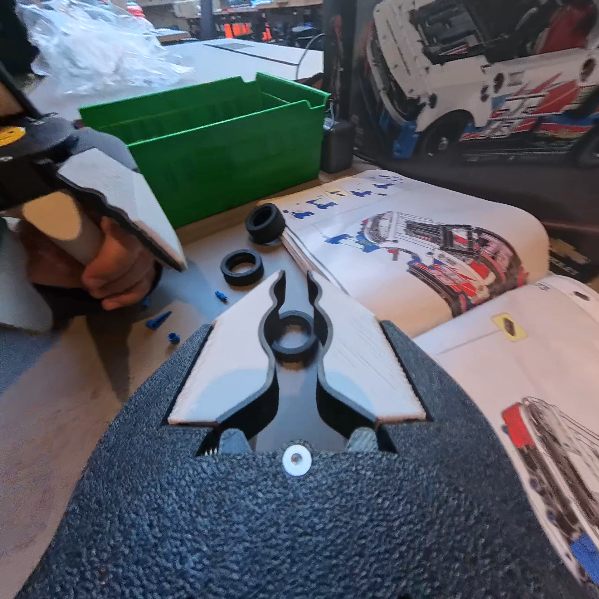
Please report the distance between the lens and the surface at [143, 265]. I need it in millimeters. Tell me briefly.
The camera is 198 millimetres from the surface at [143, 265].
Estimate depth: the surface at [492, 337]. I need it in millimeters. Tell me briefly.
About 179 millimetres.
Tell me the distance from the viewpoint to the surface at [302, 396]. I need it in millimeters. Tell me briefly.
The surface at [302, 396] sits about 182 millimetres away.
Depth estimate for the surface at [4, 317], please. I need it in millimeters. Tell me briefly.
Approximately 118 millimetres.
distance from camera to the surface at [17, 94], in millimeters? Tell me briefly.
The surface at [17, 94] sits about 149 millimetres away.
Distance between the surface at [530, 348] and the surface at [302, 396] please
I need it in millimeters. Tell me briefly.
Estimated: 165 millimetres.
